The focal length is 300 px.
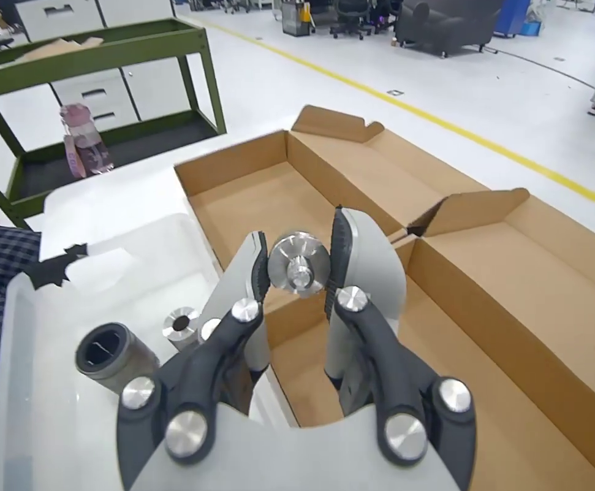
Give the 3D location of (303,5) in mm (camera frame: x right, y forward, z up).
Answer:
(63, 4032, 3523)

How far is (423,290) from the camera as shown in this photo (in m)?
0.363

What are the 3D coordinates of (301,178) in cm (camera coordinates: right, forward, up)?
(0.2, 54.1, 12.5)

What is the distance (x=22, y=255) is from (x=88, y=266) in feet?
1.398

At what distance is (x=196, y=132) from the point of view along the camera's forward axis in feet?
3.629

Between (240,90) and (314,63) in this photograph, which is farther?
(314,63)

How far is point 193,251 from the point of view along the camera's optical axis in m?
0.394

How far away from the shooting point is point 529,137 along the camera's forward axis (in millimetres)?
1867

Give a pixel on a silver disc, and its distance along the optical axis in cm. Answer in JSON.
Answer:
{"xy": [299, 273], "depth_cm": 11.0}

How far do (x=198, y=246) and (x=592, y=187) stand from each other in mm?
2108

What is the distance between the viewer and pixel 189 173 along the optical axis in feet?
1.651

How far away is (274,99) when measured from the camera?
244.4cm

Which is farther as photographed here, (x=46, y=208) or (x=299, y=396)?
(x=46, y=208)

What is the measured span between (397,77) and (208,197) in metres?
2.941

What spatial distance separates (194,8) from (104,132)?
243.82 inches

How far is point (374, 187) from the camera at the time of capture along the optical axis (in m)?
0.418

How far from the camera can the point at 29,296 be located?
31.2 centimetres

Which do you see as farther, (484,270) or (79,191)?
(79,191)
